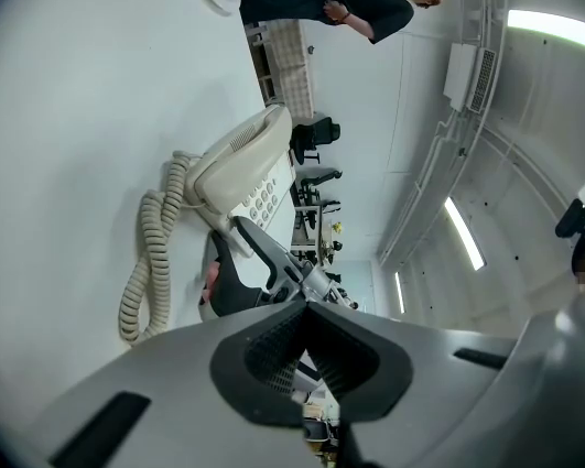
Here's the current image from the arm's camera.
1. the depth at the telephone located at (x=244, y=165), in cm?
15.7 cm
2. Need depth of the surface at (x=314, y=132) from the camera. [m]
2.581 m
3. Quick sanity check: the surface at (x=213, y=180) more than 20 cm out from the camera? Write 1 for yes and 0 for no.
0
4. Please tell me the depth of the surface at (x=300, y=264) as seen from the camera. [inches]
7.8 in
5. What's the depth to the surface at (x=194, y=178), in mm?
133 mm
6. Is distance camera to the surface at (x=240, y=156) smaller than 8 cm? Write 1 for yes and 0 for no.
0
